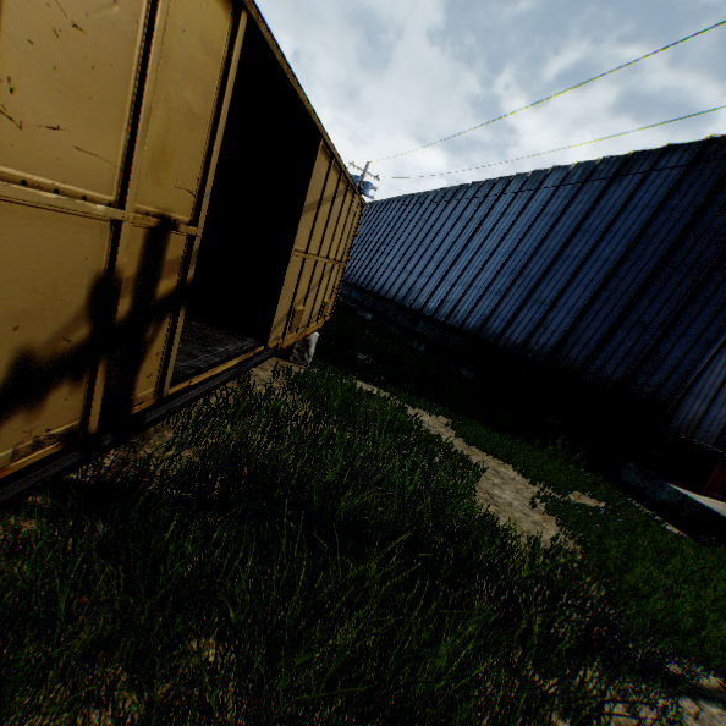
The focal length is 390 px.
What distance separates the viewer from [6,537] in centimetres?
210

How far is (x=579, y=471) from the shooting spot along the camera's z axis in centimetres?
977

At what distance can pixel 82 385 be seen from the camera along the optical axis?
2.47 meters

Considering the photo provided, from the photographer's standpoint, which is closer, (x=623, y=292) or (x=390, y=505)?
(x=390, y=505)

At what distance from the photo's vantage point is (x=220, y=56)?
8.84ft

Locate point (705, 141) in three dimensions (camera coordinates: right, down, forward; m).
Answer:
(12.01, -7.81, 13.78)

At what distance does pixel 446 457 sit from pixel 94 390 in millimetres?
5721

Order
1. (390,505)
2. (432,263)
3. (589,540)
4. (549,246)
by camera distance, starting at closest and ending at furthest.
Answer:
(390,505)
(589,540)
(549,246)
(432,263)

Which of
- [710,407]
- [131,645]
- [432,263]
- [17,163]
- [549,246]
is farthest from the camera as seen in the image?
[432,263]

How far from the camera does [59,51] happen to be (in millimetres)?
1648

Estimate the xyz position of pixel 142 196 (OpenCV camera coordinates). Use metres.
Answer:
(-1.39, -1.06, 2.42)

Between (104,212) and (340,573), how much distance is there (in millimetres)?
2737

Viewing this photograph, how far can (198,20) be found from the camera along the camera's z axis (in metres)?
2.38

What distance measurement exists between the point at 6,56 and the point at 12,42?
6 cm

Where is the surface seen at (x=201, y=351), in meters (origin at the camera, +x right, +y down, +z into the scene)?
(-1.91, -0.14, 4.57)

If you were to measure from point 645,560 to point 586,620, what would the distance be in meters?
3.02

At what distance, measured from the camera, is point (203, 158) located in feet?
9.46

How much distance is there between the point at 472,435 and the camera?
353 inches

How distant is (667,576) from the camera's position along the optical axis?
5702mm

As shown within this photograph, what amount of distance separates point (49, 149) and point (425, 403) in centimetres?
927

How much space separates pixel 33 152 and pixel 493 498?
6662mm

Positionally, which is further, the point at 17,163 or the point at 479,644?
the point at 479,644

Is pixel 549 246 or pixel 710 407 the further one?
pixel 549 246
